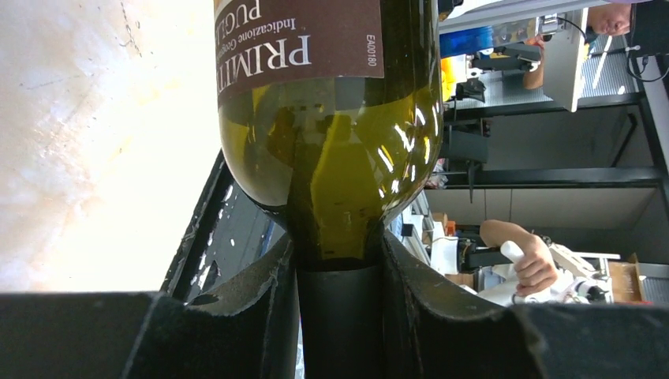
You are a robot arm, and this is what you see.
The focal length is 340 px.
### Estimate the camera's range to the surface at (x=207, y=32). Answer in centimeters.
25.1 cm.

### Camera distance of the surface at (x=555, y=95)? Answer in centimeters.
102.0 cm.

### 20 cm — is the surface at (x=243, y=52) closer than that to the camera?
Yes.

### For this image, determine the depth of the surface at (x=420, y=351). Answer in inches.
2.8 in.

